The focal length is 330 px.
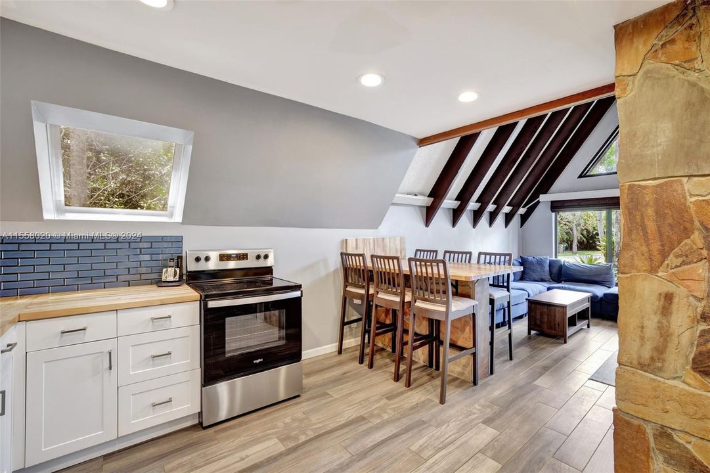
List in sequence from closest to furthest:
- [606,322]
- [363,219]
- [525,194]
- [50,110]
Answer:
[50,110] → [363,219] → [606,322] → [525,194]

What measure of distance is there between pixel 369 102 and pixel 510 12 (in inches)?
50.3

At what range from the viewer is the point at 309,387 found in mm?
2795

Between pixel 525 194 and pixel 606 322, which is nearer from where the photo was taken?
pixel 606 322

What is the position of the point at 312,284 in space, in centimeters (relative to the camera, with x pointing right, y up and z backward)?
(-46, -52, -356)

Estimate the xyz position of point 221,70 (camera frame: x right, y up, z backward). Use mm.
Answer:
(-888, 1104, -2178)

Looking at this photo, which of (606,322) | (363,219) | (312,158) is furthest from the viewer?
(606,322)

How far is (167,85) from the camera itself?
2199 millimetres

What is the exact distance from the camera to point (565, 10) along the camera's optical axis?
5.14 ft

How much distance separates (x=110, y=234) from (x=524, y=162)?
5550 millimetres

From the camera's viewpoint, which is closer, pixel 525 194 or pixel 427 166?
pixel 427 166

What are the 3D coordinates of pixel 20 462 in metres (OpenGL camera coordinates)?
(-1.72, -1.16, -1.68)

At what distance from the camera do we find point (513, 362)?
333 cm

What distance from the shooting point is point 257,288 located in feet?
8.14

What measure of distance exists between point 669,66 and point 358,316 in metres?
3.26

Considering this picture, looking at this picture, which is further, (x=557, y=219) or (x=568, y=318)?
(x=557, y=219)

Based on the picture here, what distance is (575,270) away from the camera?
5.69 meters

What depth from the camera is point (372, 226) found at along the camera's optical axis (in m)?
4.18

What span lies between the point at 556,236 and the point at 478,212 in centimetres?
215

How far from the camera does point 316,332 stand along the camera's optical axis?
3561mm

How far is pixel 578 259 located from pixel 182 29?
7260mm

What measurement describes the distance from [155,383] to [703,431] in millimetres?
2836

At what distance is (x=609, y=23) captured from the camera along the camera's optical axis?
1.67m
